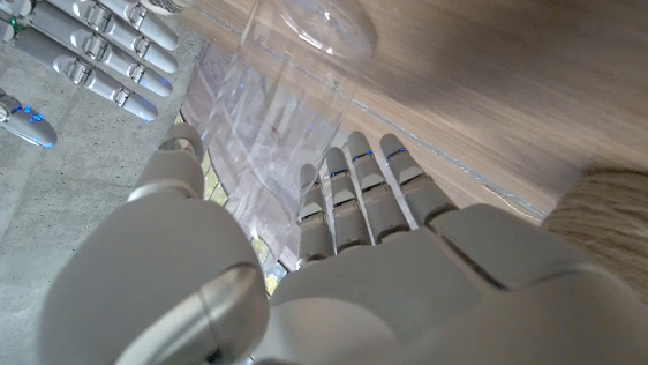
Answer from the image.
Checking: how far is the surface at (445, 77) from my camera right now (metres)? Roughly 0.135 m.
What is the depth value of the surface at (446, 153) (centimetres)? Roughly 24.2 cm.
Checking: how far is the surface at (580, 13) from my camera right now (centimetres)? Roughly 7.0 cm.
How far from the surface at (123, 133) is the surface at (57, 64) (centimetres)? Roughly 65.2 cm.
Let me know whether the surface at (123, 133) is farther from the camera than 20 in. Yes.
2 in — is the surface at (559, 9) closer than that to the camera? No.
